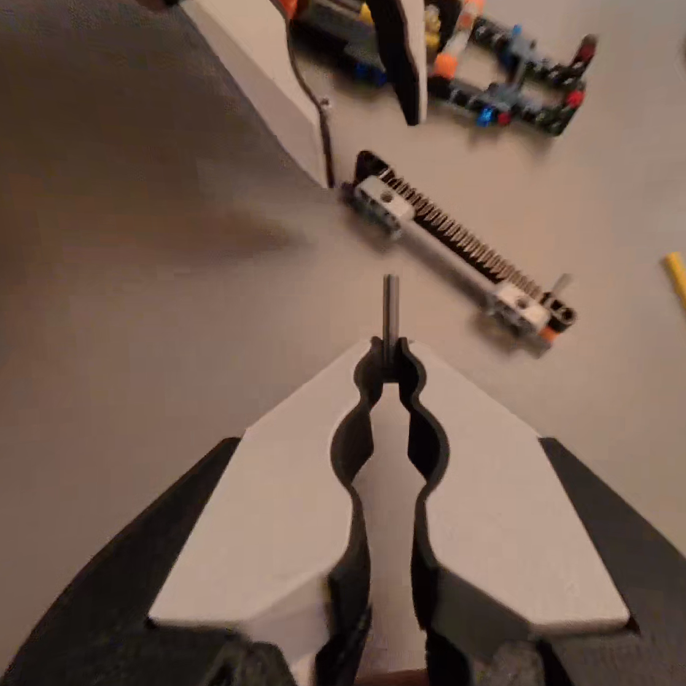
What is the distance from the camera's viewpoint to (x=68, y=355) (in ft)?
0.567

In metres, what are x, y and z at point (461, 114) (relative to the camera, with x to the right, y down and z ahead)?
(0.056, -0.103, 0.234)

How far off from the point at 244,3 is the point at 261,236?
7.3 centimetres

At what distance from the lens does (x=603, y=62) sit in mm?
259

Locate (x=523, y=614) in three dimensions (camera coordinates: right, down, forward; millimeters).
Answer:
(24, 35, 59)

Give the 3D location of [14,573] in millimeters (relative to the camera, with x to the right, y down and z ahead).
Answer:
(-92, 67, 146)

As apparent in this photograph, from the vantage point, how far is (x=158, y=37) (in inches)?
9.09

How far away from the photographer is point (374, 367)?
120 mm

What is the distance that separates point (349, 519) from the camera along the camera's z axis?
0.247 feet

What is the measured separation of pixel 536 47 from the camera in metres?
0.257

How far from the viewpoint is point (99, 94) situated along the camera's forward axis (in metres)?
0.216

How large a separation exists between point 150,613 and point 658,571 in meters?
0.069

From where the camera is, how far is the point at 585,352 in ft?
0.627

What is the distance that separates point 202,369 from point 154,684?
125 mm

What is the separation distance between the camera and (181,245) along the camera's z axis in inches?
7.60
